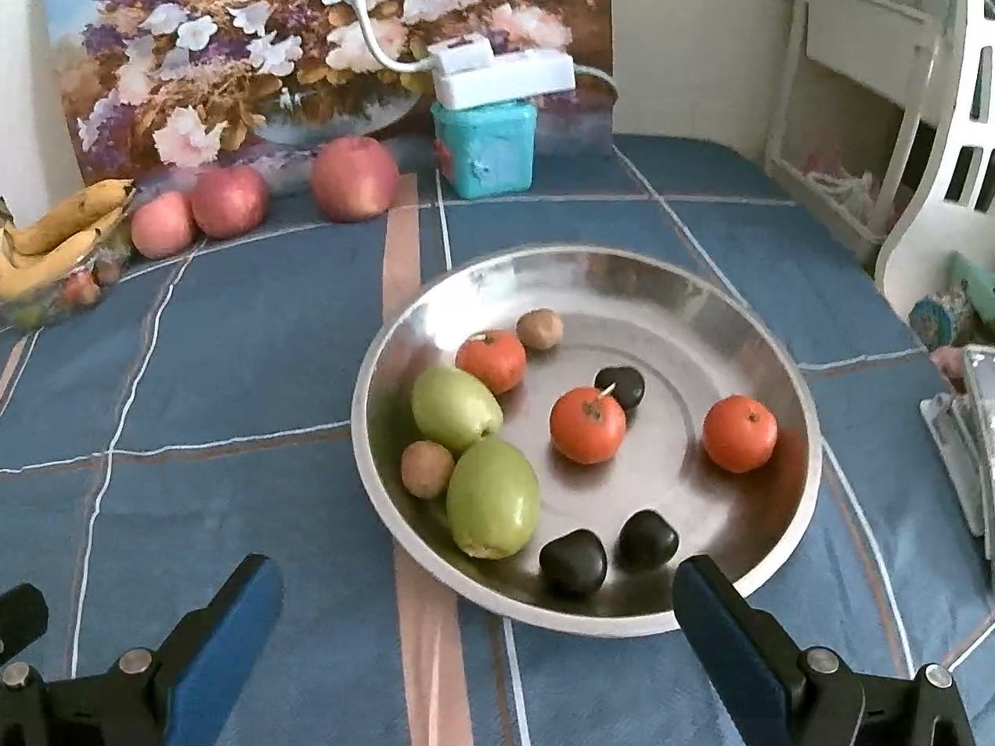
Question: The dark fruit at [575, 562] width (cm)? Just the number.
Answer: 2.6

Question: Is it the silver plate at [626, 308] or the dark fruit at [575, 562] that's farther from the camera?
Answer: silver plate

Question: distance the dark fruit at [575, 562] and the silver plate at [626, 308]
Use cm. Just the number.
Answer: 17.7

